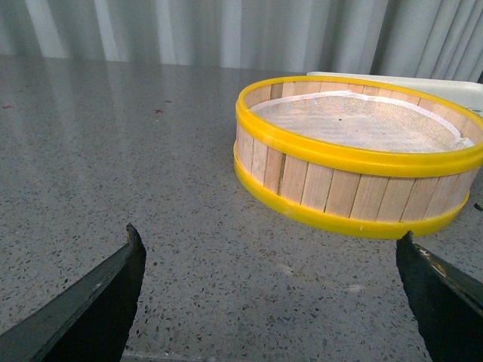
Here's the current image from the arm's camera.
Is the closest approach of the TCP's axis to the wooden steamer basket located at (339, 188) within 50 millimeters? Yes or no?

No.

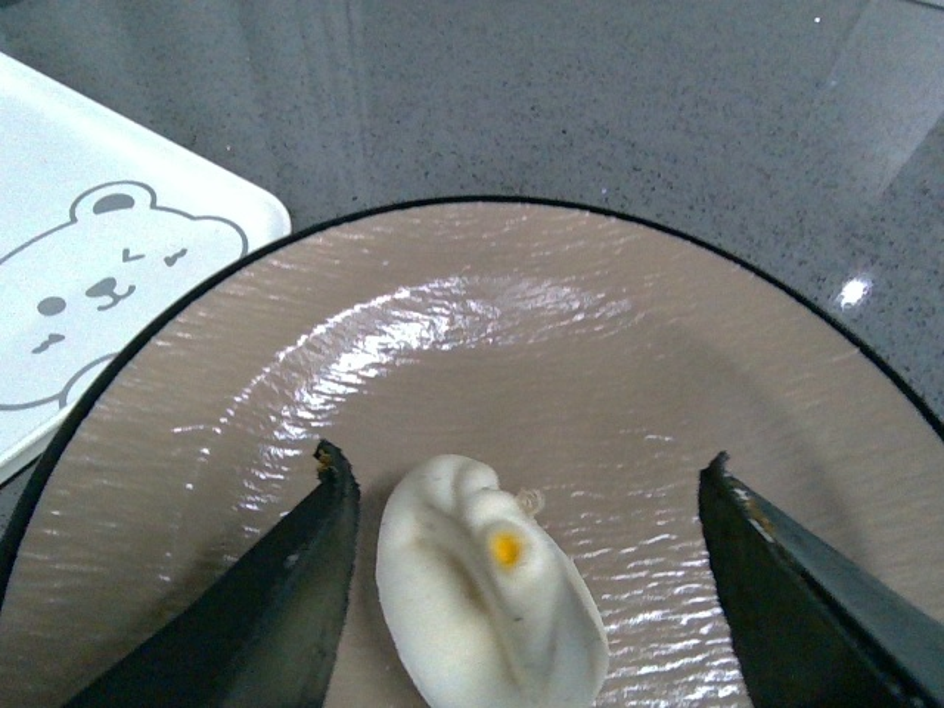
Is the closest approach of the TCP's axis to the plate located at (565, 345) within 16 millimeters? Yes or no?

No.

